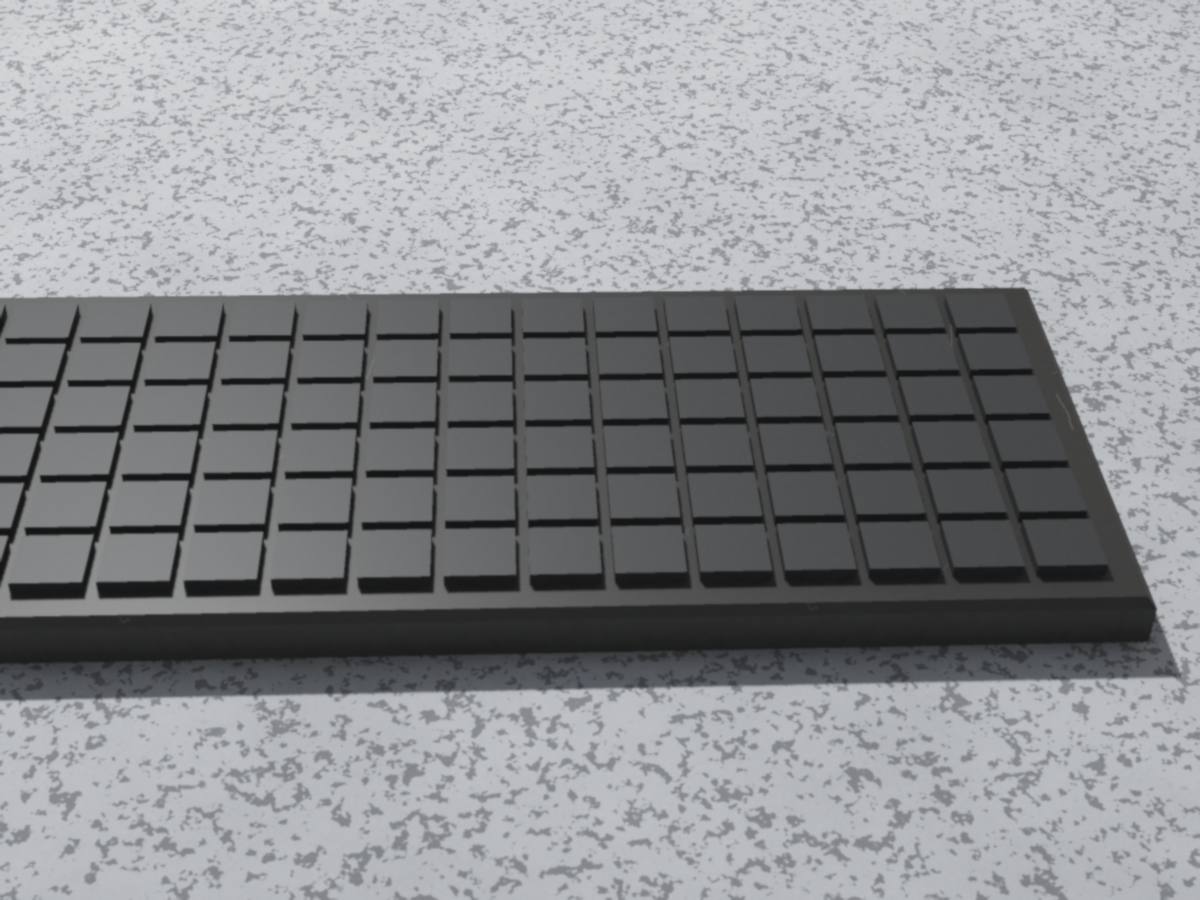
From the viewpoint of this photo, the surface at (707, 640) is 42.9 cm away.
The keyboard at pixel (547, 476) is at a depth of 45.5 cm.
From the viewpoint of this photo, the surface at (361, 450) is 46.6 cm away.
